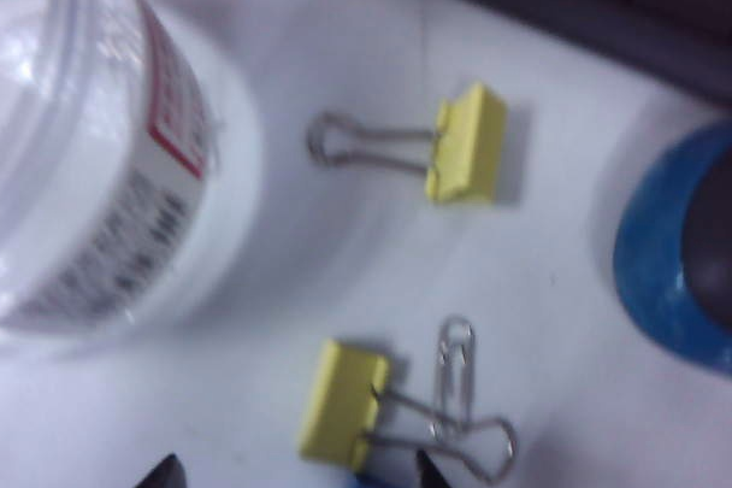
the paper clip located at x=465, y=139 in-plane TCP correction (centimeters; count right and down as positive): [3, -4]
lens-to-paper clip located at x=465, y=139 distance (centimeters): 13
